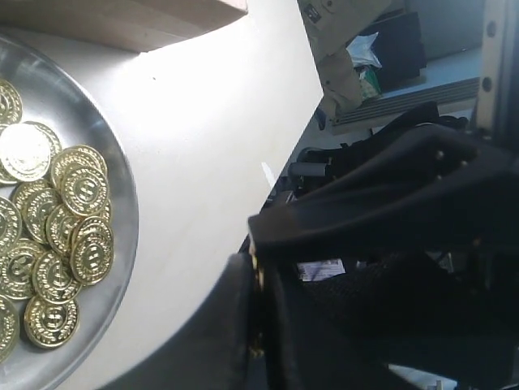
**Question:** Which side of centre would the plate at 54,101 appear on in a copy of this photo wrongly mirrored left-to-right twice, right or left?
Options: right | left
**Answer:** left

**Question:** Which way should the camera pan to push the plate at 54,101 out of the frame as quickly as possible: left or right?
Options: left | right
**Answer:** right

